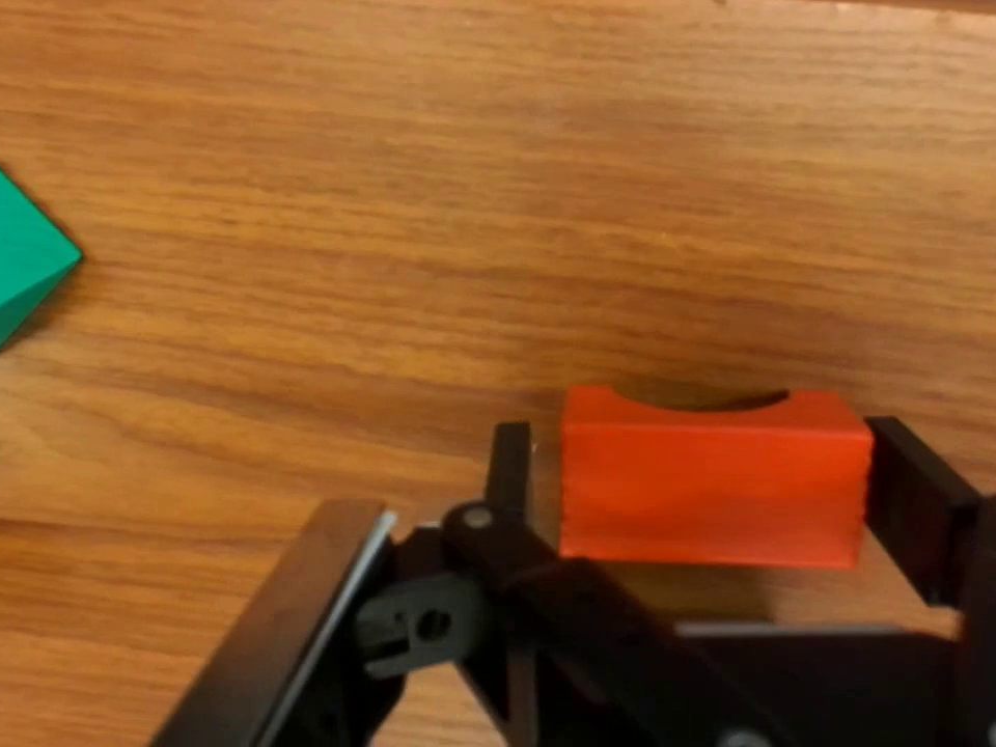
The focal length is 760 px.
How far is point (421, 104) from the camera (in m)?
0.165
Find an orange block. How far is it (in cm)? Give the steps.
Location: (713, 497)
Opposite edges: (560, 474), (868, 480)
Apparent span = sqrt((868 - 560)^2 + (480 - 474)^2) = 308 px
Physical span ≈ 6.0 cm
Distance = focal length * physical span / apparent span = 760 * 6.0 / 308 = 14.8 cm
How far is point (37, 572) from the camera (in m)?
0.201
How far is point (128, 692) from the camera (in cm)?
20.9
